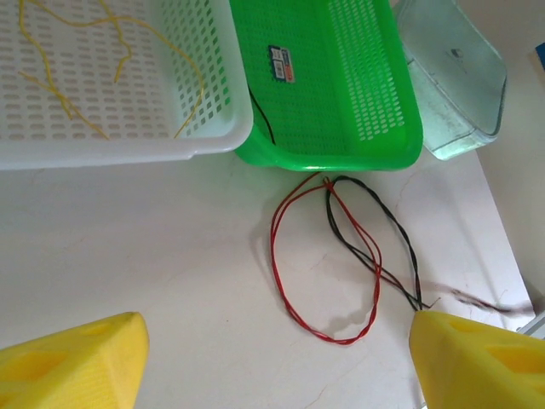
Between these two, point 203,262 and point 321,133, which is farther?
point 321,133

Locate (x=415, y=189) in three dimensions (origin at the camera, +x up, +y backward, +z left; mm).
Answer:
(24, -549, -233)

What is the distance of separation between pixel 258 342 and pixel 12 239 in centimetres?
24.5

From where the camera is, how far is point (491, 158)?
72.6 cm

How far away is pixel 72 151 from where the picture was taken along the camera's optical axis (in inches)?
8.61

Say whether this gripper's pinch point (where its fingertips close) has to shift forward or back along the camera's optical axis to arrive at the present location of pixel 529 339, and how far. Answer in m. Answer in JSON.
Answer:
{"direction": "back", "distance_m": 0.021}

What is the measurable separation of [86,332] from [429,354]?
0.09 meters

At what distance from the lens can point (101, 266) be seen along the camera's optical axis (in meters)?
0.30

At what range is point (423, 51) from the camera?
0.50 meters

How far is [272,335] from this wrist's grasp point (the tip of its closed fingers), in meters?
0.29

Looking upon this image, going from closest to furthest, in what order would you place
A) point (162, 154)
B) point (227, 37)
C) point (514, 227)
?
point (162, 154) < point (227, 37) < point (514, 227)

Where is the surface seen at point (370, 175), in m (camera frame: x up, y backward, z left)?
(0.044, -0.505, -0.148)

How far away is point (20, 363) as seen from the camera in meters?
0.07

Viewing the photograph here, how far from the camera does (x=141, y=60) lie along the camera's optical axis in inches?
14.25

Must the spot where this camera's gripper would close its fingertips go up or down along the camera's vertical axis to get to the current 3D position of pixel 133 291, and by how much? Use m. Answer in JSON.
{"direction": "down", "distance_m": 0.046}

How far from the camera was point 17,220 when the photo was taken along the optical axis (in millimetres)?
279

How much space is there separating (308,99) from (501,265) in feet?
1.59

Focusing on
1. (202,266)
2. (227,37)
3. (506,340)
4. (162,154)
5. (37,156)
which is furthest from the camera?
(202,266)

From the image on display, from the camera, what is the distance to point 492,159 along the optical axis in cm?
72.5

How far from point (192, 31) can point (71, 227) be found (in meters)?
0.22

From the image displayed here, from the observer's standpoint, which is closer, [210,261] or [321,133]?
[210,261]

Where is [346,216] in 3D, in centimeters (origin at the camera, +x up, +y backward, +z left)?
(-1.8, -46.0, -10.0)

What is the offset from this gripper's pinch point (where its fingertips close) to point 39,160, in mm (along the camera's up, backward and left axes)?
(62, -114, 147)

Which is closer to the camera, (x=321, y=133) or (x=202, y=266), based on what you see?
(x=202, y=266)

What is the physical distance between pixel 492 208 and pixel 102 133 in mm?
689

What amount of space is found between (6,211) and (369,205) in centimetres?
41.9

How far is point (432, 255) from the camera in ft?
1.74
